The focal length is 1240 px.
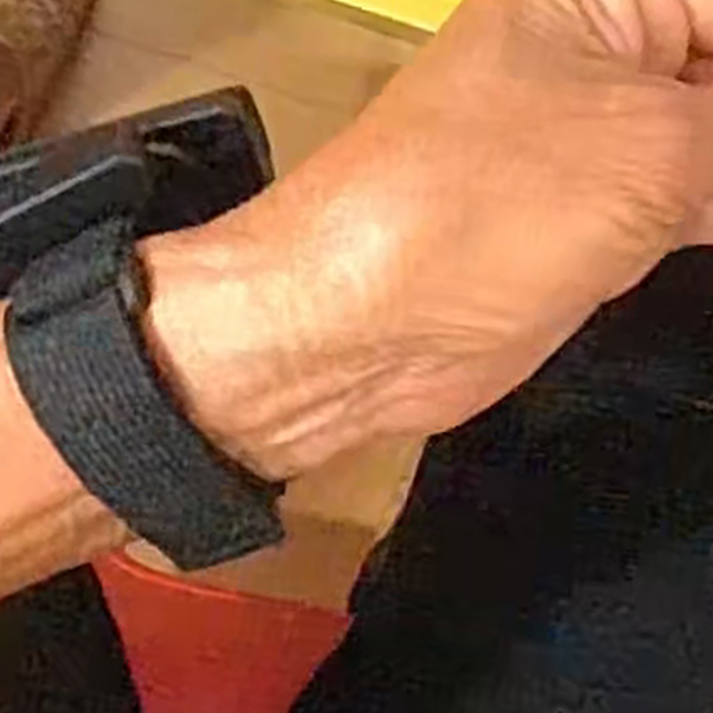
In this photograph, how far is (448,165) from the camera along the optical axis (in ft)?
0.632

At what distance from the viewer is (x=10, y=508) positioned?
0.221 meters

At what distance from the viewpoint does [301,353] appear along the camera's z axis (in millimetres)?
200

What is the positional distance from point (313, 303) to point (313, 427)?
0.094ft

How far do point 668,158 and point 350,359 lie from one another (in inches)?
2.38

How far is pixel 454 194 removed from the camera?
0.192 m

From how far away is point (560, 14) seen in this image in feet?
0.685

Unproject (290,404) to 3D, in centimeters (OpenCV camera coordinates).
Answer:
(-1.1, 0.8, 21.0)

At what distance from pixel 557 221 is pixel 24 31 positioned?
605 mm

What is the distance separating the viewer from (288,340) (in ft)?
0.651

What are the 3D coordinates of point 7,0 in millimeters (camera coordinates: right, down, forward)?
(-205, -210, 728)

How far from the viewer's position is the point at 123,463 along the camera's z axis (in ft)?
0.687

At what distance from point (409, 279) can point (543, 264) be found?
0.071ft

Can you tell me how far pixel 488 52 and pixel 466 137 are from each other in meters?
0.019

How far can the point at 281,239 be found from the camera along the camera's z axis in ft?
0.652

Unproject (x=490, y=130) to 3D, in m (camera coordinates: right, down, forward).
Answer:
(0.021, -0.036, 0.194)

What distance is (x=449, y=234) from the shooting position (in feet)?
0.633

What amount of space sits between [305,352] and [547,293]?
4.0 centimetres
